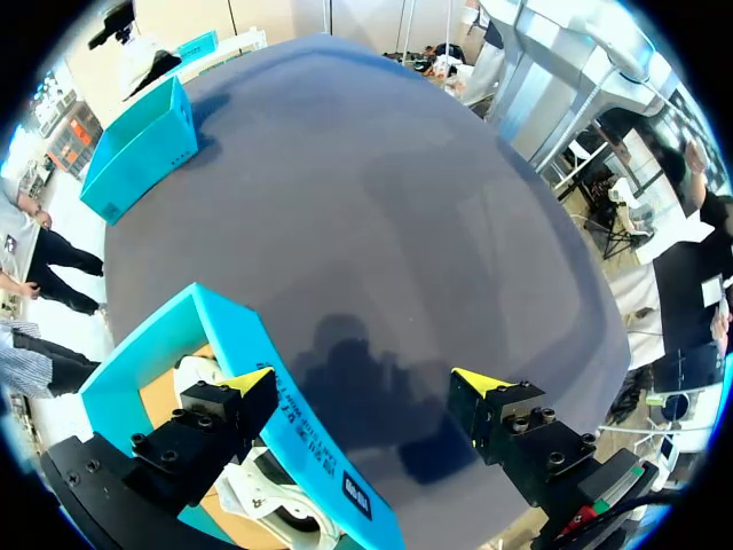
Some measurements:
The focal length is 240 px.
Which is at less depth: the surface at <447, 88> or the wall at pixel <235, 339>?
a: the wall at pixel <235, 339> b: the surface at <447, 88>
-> a
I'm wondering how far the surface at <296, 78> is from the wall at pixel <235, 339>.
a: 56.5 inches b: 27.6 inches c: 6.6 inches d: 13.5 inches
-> b
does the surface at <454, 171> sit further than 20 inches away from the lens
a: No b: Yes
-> a
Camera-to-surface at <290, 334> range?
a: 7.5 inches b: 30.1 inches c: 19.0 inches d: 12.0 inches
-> d
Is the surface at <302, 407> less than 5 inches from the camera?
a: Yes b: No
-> b
